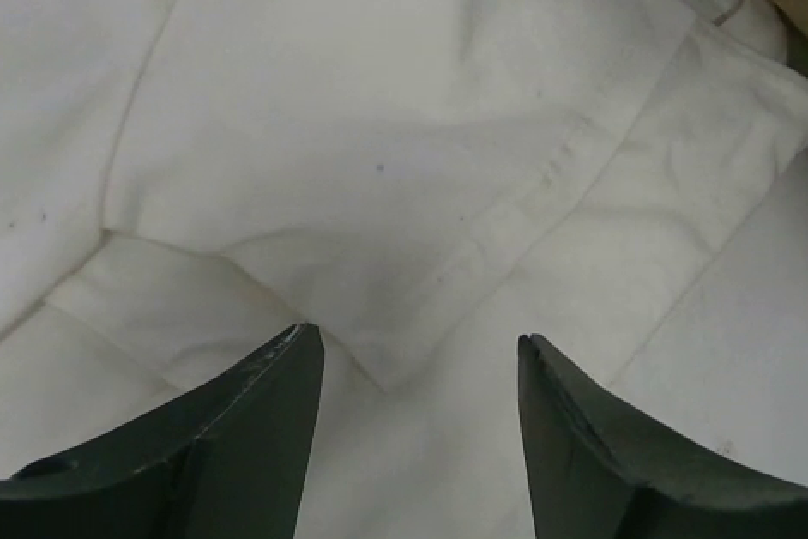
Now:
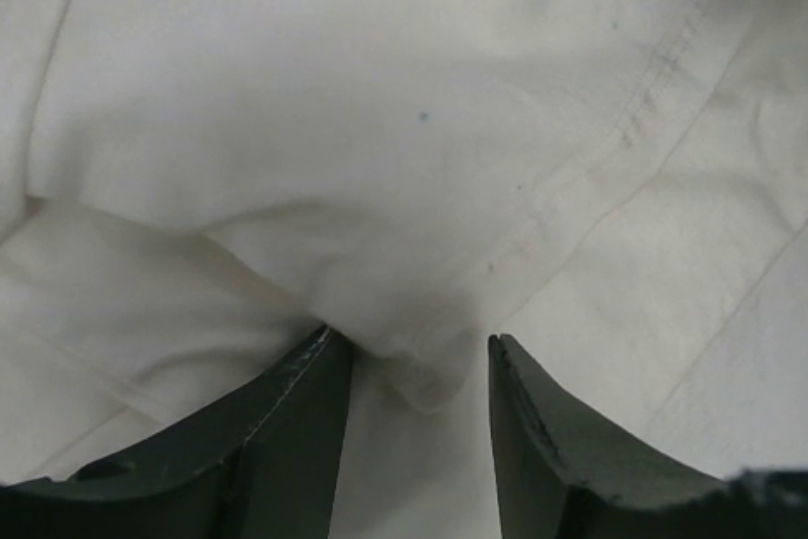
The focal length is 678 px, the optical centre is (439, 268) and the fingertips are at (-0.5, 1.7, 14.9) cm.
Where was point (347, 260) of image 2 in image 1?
[325, 273]
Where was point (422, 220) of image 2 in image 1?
[383, 244]
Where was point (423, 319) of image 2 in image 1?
[387, 319]
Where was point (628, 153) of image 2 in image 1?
[549, 191]
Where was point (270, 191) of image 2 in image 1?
[268, 223]
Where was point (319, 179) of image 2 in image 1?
[304, 214]
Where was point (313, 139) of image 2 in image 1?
[299, 185]
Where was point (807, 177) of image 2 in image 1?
[722, 207]
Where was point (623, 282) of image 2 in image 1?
[558, 293]
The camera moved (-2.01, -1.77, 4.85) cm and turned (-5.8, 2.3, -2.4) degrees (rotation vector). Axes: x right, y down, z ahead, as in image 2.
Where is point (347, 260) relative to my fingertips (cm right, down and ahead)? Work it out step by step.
Match in image 1: (325, 273)
Lens distortion: small
With the camera's turn undone = (325, 273) rotated by (5.8, -2.3, 2.4) degrees = (298, 199)
Disparity in y = 199 - 260 = -61 px
Pixels from centre = 199 - 268 = -69 px
Depth = (focal length * move down - pixels from centre * move ahead) / disparity = (678 * (-1.77) - (-69) * 4.85) / (-61) = (-1200.06 - (-334.65)) / (-61) = -865.41 / (-61) = 14.2 cm
Right of the camera = (x - centre x) * depth / focal length = (347 - 439) * 14.2 / 678 = -1.9 cm
Down from the camera = (y - centre y) * depth / focal length = (260 - 268) * 14.2 / 678 = -0.2 cm
From the fingertips = (right, down, depth) - fingertips = (-1.9, -0.2, 14.2) - (-0.5, 1.7, 14.9) = (-1.4, -1.9, -0.7) cm
If I closed now, would that point be between the fingertips? maybe
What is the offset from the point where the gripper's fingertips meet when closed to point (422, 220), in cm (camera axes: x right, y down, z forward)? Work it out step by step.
Match in image 1: (383, 244)
Lens distortion: small
With the camera's turn undone = (383, 244) rotated by (5.8, -2.3, 2.4) degrees = (357, 172)
Disparity in x = 357 - 422 = -65 px
Pixels from centre = 357 - 439 = -82 px
Depth = (focal length * move right - pixels from centre * move ahead) / disparity = (678 * (-2.01) - (-82) * 4.85) / (-65) = (-1362.78 - (-397.7)) / (-65) = -965.08 / (-65) = 14.8 cm
Right of the camera = (x - centre x) * depth / focal length = (422 - 439) * 14.8 / 678 = -0.4 cm
Down from the camera = (y - centre y) * depth / focal length = (220 - 268) * 14.8 / 678 = -1.0 cm
From the fingertips = (right, down, depth) - fingertips = (-0.4, -1.0, 14.8) - (-0.5, 1.7, 14.9) = (0.1, -2.7, -0.1) cm
If I closed now, would that point be between the fingertips? no
